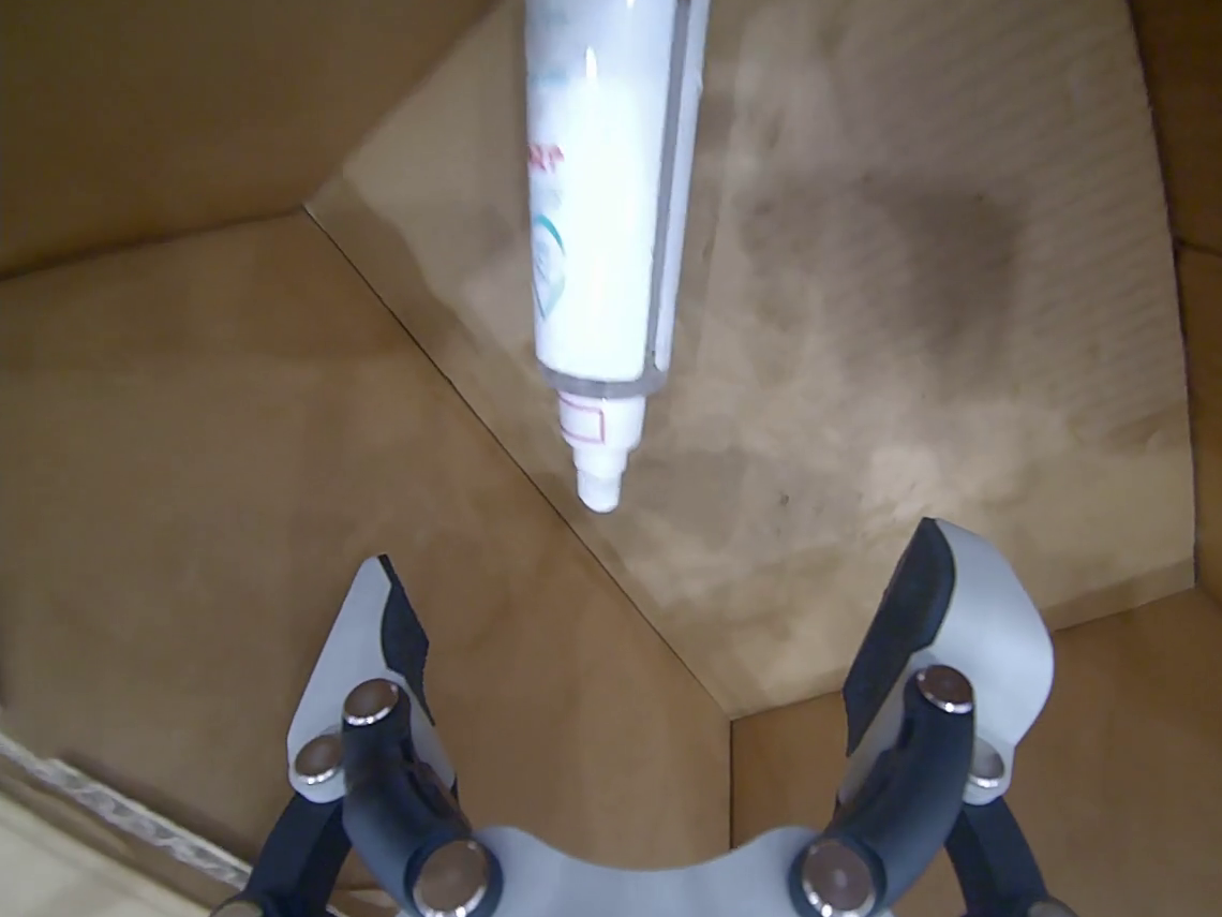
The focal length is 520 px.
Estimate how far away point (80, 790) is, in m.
0.080
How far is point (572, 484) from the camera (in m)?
0.221
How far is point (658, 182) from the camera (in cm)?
12.3
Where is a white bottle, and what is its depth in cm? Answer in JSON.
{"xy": [616, 15], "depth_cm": 9.9}
